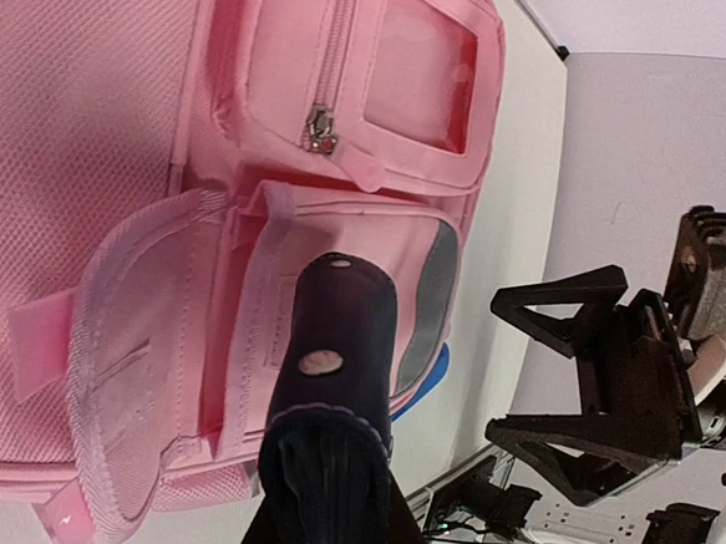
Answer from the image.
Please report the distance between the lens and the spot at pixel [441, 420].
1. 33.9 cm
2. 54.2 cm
2
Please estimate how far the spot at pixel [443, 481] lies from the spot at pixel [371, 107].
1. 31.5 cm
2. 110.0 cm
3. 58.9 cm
3
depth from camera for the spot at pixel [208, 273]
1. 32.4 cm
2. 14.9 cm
2
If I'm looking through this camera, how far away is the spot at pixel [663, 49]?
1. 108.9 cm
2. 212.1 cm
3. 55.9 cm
3
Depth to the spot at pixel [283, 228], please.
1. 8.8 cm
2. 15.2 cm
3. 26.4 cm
2
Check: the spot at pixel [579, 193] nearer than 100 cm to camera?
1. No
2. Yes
2
